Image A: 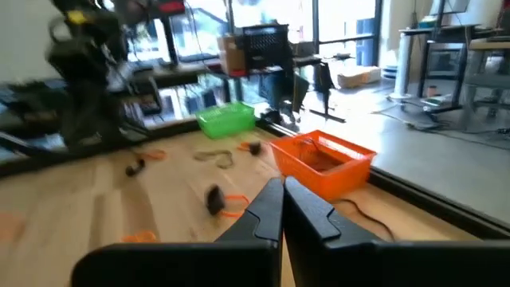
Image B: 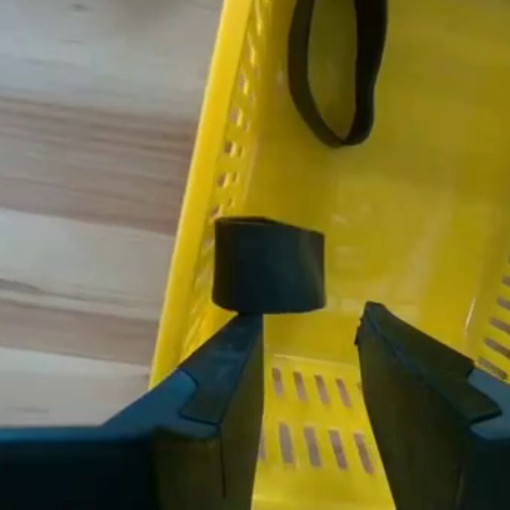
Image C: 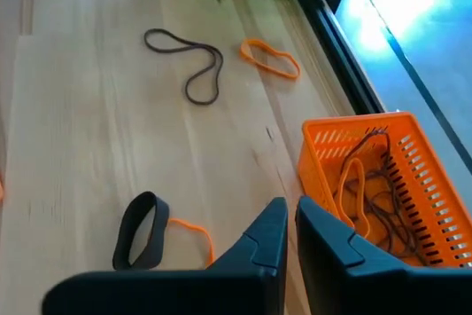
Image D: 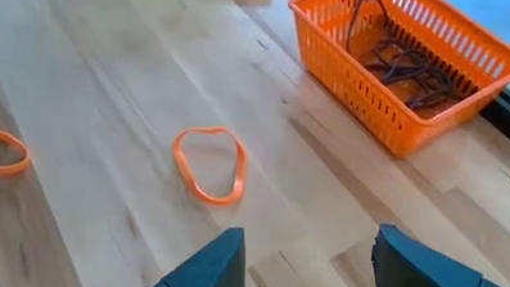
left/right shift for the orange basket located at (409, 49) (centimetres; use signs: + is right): 10.7
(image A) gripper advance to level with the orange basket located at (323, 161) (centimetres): 34.8
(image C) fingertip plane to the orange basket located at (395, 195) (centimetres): 14.6
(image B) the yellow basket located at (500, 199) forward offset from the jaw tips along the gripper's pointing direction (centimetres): 5.7
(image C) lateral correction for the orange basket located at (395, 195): right
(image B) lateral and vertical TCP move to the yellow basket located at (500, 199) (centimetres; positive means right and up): 6.4, 1.4
